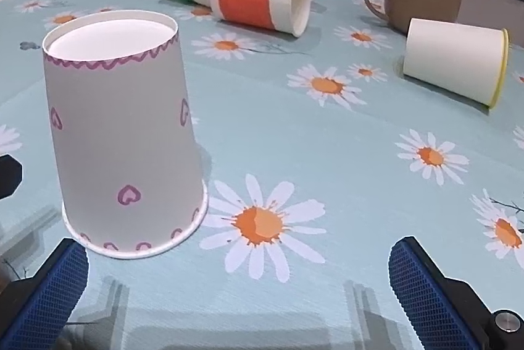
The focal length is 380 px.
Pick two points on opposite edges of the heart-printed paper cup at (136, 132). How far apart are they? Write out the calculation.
Actual size ~ 5.7 cm
Edge pixels: (53, 145), (192, 124)
Apparent size = sqrt((192 - 53)**2 + (145 - 124)**2) = 141 px
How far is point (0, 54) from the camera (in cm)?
32.6
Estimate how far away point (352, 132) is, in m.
0.25
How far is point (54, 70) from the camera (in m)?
0.12
